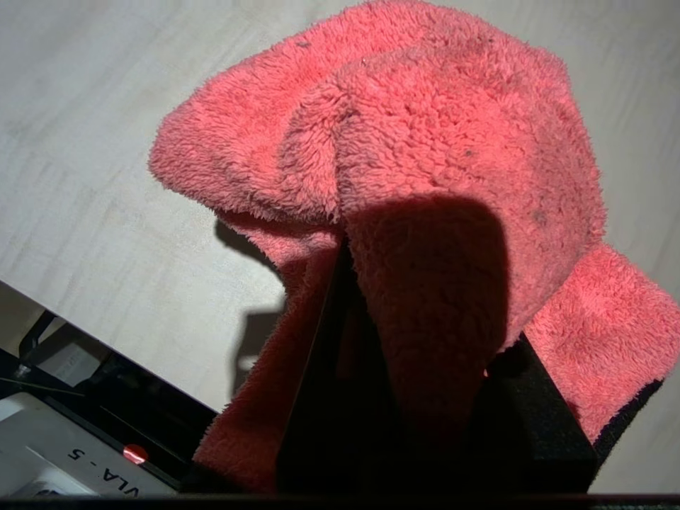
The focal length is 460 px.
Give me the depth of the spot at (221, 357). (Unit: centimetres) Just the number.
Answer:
26.3
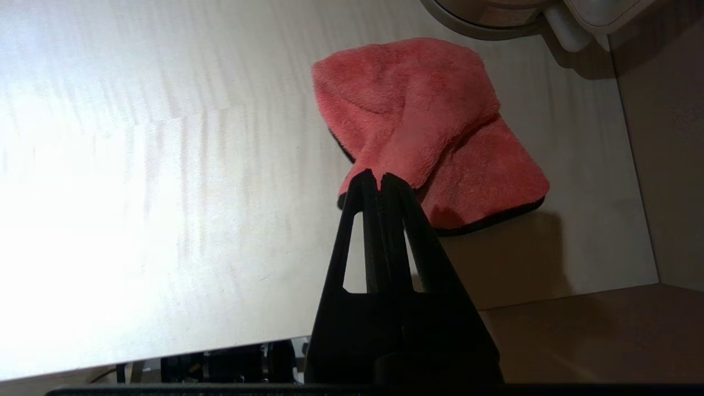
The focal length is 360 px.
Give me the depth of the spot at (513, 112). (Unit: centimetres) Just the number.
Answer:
28.6
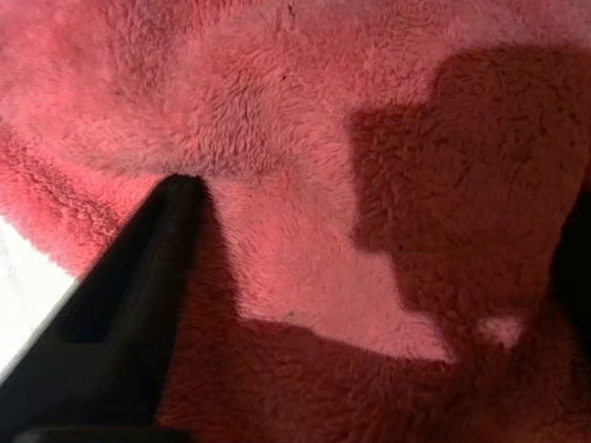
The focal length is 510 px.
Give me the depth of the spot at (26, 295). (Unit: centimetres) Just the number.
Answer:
13.8
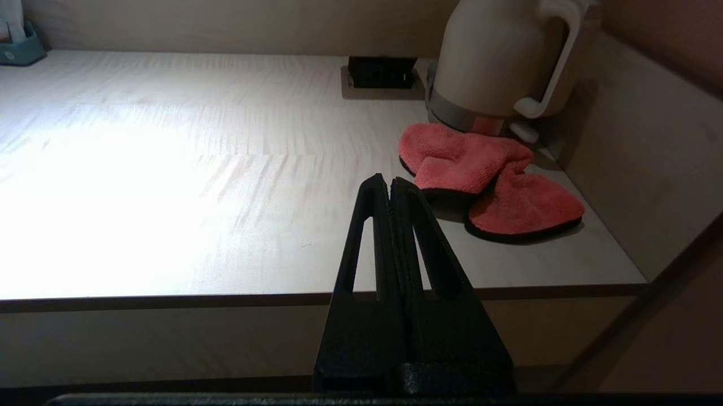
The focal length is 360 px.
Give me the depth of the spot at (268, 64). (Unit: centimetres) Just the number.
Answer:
64.1
